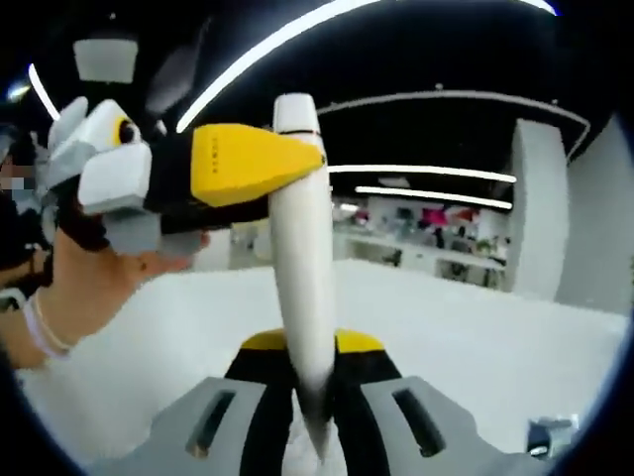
Report the depth value at the point at (x=433, y=168).

Roughly 12.7 feet.

Let me check the distance from the point at (x=392, y=296) to the point at (x=267, y=80).

Around 10.9 feet.

Nearer to camera: the point at (x=434, y=319), or the point at (x=449, y=267)?

That's the point at (x=434, y=319).

Identify whichever of the point at (x=266, y=117) and the point at (x=392, y=296) lies farther from the camera.

Probably the point at (x=266, y=117).

please estimate depth for the point at (x=305, y=215)

The camera is 0.2 feet from the point at (x=305, y=215).

Depth reading at the point at (x=267, y=80)?

It's 8.1 feet away.

Now find how far the point at (x=449, y=267) is from the point at (x=266, y=117).

Looks like 14.9 feet.

